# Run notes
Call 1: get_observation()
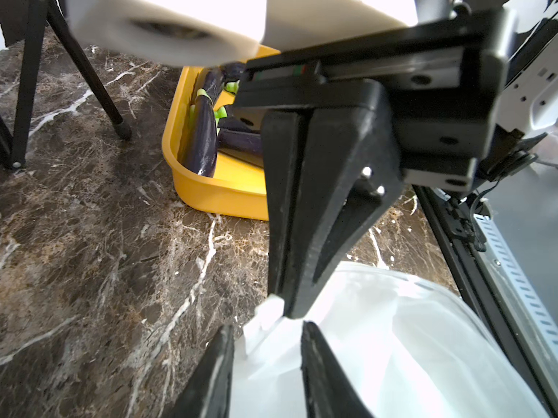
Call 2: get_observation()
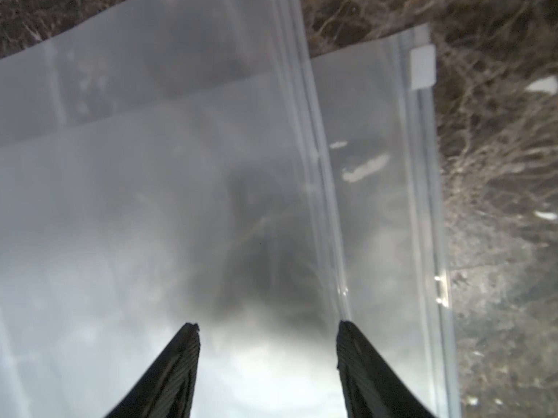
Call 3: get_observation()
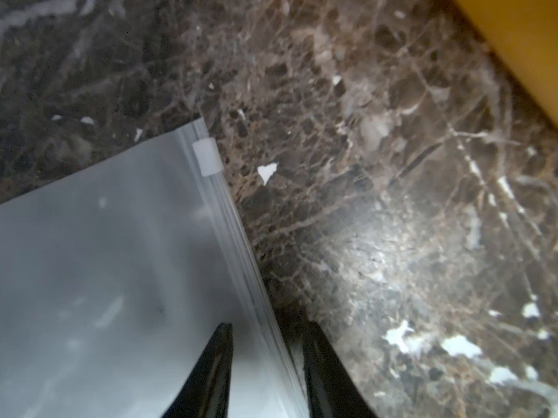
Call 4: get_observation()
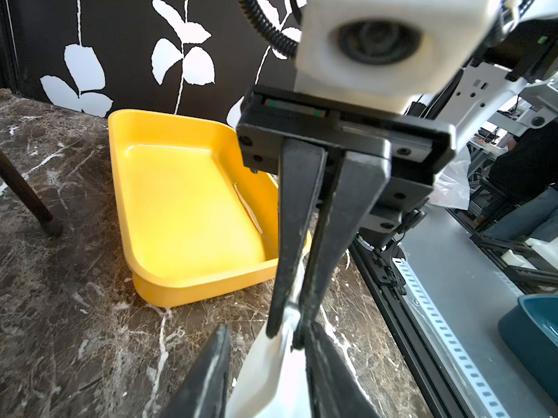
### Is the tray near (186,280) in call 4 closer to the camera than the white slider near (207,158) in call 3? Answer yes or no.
No

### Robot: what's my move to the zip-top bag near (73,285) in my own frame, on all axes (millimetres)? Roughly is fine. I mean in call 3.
Left by 80 millimeters; up by 10 millimeters; forward by 13 millimeters

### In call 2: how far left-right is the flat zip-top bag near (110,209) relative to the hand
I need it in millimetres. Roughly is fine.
Left by 76 millimeters

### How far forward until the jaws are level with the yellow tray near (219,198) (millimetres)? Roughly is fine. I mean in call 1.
Around 166 millimeters

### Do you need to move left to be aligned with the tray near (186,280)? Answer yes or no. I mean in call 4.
Yes

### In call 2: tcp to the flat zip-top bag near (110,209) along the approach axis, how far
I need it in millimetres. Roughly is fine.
Around 43 millimeters

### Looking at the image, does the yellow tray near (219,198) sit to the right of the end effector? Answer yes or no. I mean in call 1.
No

